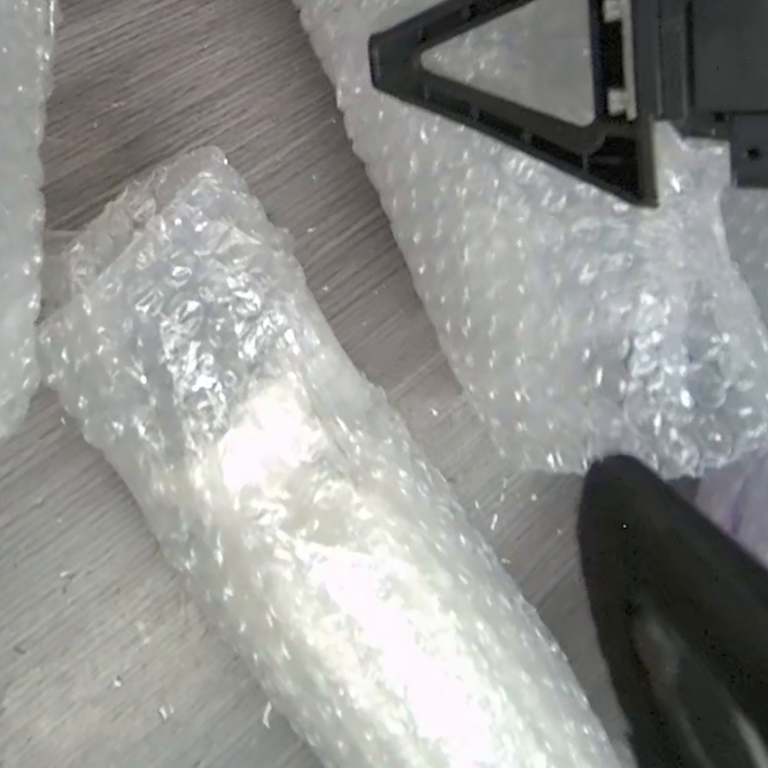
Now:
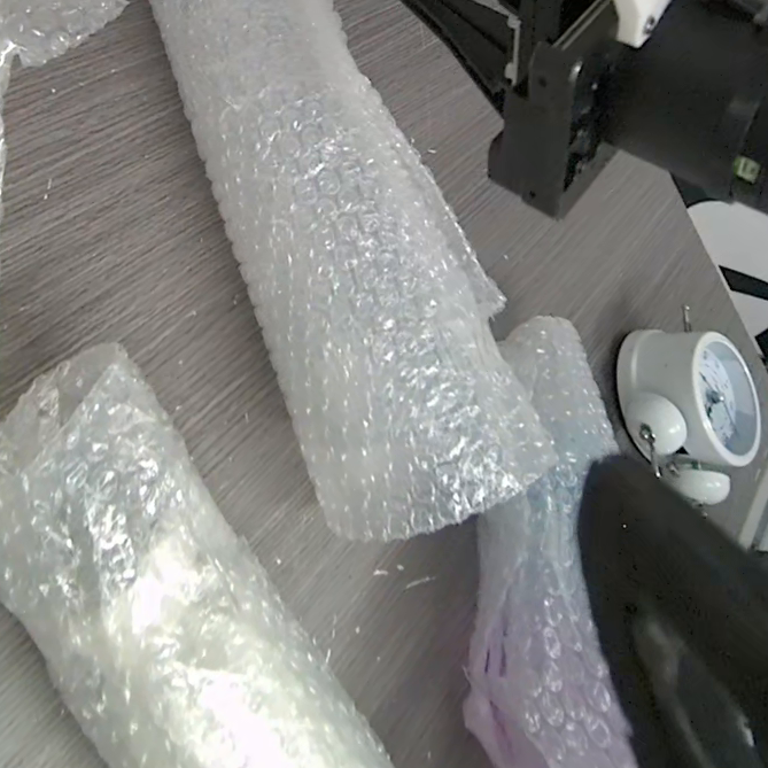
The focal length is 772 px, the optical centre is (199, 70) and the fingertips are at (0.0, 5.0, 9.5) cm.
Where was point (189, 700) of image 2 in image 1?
[297, 576]
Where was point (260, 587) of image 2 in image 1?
[397, 451]
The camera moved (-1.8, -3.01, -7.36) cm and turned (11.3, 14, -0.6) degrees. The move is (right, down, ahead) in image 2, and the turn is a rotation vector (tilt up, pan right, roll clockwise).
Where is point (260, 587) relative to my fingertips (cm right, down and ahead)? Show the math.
In image 1: (397, 451)
Lens distortion: small, but non-square pixels can throw off triangulation
Depth by eye ≈ 26.8 cm
Right of the camera ≈ 2.1 cm
Down from the camera ≈ 16.9 cm
Offset = (right, down, depth) - fingertips = (2.1, 16.9, 26.8) - (0.0, 5.0, 9.5) = (2.1, 11.9, 17.3) cm
Would closing now pinch that exact spot? no
